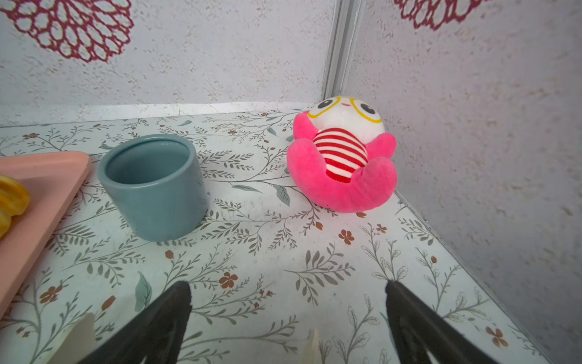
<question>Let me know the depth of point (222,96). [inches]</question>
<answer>17.5 inches.</answer>
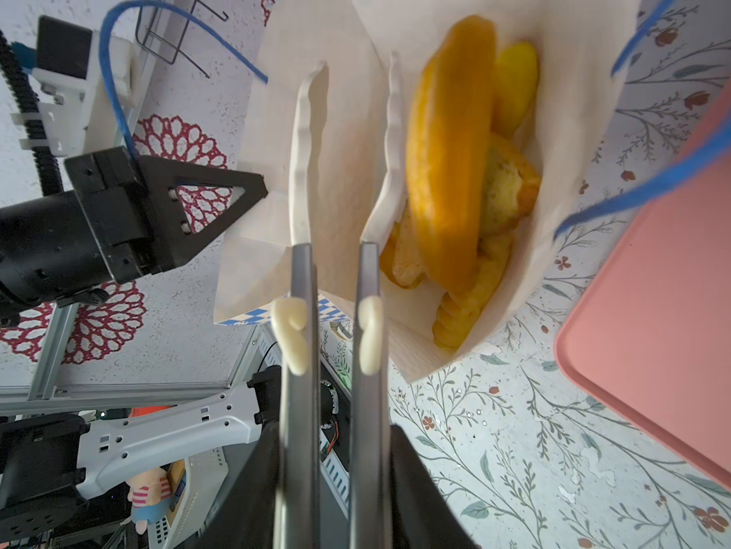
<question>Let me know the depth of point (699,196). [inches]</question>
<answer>11.6 inches.</answer>
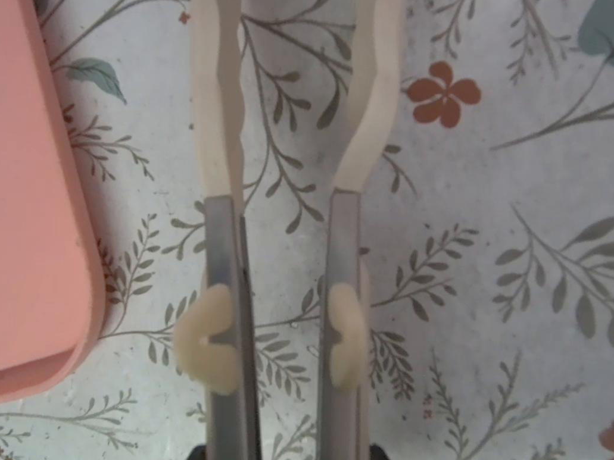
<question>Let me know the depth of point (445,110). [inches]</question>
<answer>4.8 inches.</answer>
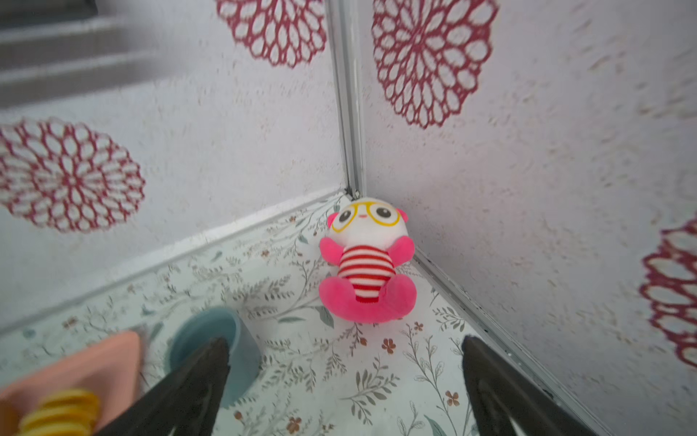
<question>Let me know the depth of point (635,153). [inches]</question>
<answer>6.8 inches.</answer>
